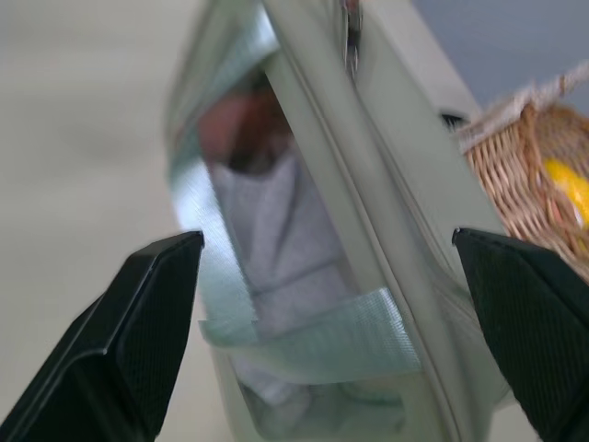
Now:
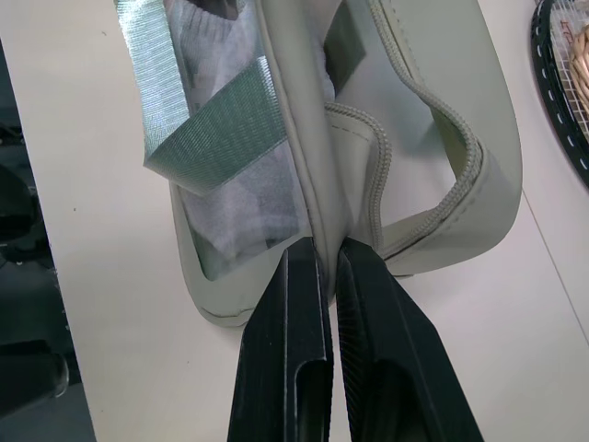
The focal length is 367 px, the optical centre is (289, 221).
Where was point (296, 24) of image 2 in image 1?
moved
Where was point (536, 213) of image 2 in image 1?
hidden
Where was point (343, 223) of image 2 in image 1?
moved
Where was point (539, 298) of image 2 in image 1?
out of view
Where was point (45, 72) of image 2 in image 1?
out of view
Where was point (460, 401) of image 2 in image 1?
on the gripper
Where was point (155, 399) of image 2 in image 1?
out of view
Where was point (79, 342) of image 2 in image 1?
out of view
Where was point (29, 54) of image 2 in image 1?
out of view
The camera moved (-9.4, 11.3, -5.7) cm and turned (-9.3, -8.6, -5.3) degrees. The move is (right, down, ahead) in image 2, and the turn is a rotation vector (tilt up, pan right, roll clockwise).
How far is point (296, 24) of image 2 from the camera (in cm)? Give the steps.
Match in image 1: it moved, so can't triangulate
Depth by eye ≈ 8.5 cm
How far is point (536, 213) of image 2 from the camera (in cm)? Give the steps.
Match in image 1: hidden, so can't triangulate
Depth by eye ≈ 33.8 cm
